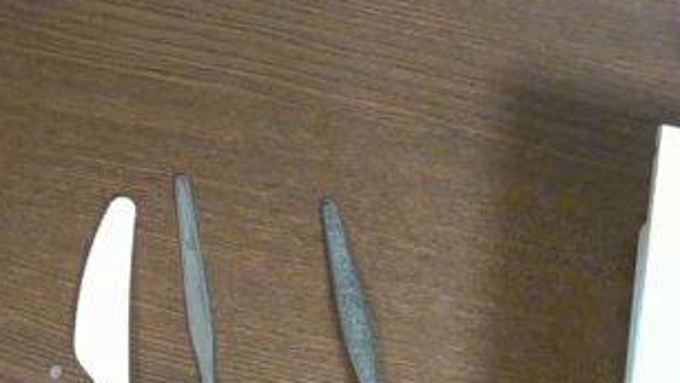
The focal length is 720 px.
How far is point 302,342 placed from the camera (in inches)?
11.99

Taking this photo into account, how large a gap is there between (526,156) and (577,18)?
0.076 meters

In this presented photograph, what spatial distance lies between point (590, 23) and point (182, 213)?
0.711ft

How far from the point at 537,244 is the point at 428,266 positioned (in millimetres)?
51

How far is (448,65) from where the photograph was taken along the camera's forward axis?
14.06 inches

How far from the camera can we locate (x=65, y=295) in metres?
0.287

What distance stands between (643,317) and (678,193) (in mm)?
50

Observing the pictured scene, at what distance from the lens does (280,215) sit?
1.044 ft

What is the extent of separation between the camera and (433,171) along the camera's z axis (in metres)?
0.340

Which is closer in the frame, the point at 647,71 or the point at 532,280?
the point at 532,280

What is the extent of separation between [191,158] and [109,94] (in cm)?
4.8

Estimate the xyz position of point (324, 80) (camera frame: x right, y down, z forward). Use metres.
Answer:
(-0.009, -0.050, 0.341)

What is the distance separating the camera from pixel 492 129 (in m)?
0.352

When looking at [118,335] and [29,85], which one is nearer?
[118,335]

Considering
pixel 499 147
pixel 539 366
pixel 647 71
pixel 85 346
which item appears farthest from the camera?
pixel 647 71

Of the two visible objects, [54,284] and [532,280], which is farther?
[532,280]

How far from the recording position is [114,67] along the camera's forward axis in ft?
1.053

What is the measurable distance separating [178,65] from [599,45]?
0.200m

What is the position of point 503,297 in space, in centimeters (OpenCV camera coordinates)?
(7.0, 4.7, 33.0)

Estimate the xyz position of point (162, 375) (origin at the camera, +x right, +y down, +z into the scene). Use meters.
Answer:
(-0.073, 0.076, 0.287)

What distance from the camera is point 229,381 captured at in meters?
0.293

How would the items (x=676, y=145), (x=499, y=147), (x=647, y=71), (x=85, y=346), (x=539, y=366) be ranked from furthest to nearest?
(x=647, y=71), (x=499, y=147), (x=539, y=366), (x=676, y=145), (x=85, y=346)

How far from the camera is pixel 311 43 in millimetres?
345
